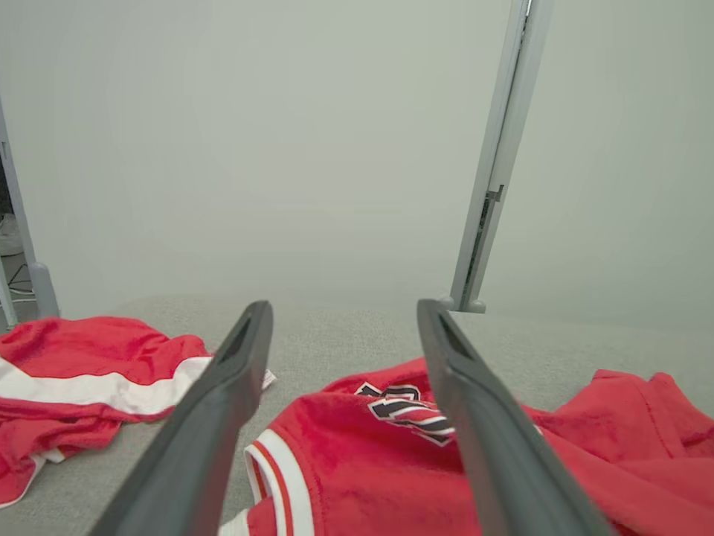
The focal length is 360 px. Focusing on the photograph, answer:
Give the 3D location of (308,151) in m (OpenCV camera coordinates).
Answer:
(-0.095, -0.227, 0.720)

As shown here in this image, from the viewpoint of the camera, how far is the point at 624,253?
31.03 inches

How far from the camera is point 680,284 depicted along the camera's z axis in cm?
81.4

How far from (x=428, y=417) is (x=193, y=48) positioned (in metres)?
0.74

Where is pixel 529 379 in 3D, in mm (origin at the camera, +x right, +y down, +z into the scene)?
(165, 107, 344)

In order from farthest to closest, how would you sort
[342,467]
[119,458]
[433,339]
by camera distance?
[119,458] → [342,467] → [433,339]

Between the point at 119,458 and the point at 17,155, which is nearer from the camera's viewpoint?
the point at 119,458

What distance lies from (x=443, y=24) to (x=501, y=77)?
0.458 ft

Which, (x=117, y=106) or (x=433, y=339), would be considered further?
(x=117, y=106)

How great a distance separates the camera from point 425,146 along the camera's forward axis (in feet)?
2.35

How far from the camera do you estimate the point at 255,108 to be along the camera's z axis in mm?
691

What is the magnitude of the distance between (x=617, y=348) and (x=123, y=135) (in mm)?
892

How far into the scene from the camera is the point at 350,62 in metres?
0.66

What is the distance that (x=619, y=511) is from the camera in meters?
0.18

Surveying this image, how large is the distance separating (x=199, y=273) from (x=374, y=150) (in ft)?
1.53

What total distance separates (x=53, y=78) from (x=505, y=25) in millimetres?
831

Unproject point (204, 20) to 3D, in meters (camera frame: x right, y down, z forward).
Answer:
(-0.266, -0.433, 0.638)

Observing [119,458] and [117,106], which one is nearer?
[119,458]

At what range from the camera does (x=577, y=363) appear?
381 mm

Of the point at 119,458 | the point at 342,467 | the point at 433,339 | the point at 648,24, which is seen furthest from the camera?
the point at 648,24

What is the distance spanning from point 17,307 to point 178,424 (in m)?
1.44

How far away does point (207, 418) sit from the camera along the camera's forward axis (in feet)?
0.22

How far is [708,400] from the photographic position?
335 mm
